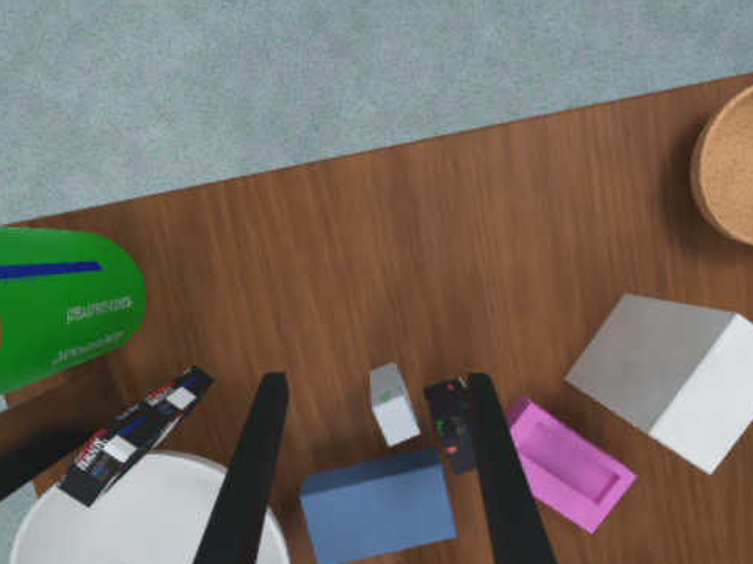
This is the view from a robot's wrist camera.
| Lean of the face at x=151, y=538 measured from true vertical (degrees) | 90° |
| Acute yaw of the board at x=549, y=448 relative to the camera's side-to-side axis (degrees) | 35° |
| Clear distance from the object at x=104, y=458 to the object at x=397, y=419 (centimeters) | 9 centimetres |
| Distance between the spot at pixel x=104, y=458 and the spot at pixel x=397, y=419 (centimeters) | 11 centimetres |
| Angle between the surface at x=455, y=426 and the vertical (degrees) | 1° |
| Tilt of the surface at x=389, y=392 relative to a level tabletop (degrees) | 89° |
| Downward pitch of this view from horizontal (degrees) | 85° |
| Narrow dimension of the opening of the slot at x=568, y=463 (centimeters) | 2 centimetres |
